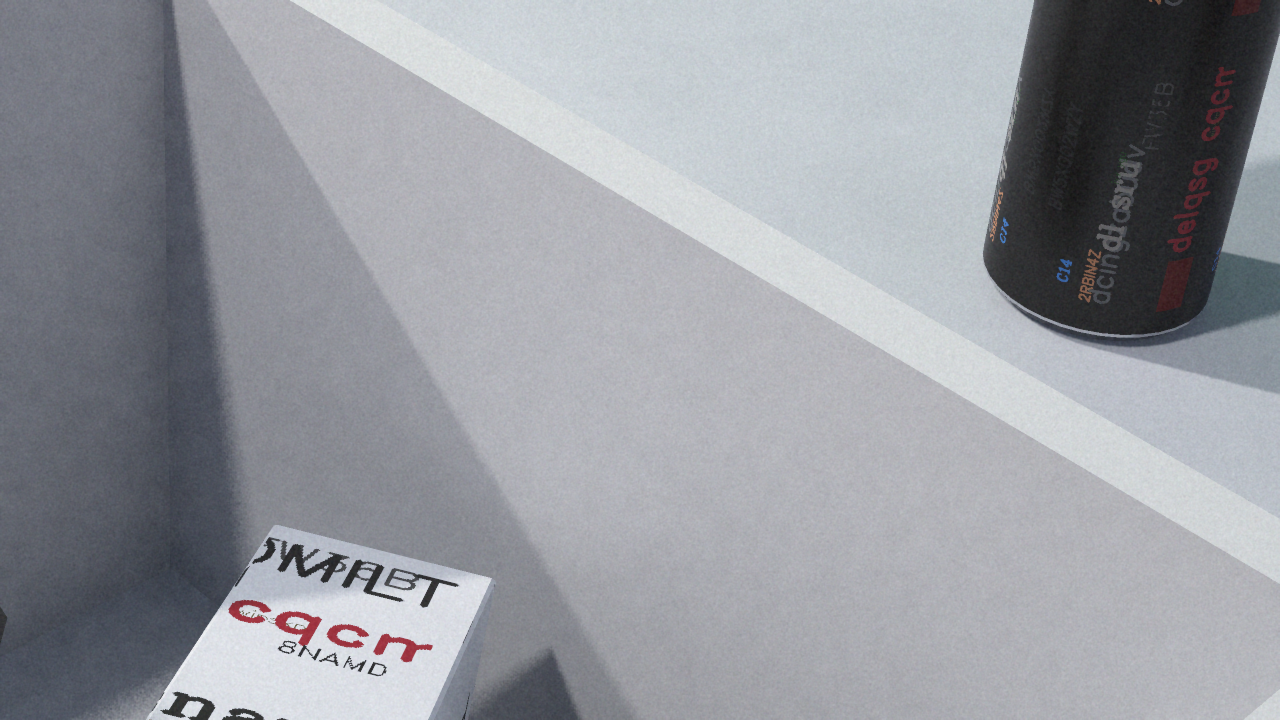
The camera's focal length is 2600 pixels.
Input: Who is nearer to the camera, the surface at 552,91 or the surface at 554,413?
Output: The surface at 554,413.
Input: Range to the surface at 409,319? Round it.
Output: ~20 inches.
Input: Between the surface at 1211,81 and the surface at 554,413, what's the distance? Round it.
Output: ~11 inches.
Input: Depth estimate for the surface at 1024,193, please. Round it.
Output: ~28 inches.
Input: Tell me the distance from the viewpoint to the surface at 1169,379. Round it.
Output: ~28 inches.
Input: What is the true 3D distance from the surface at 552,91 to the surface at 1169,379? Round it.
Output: ~9 inches.
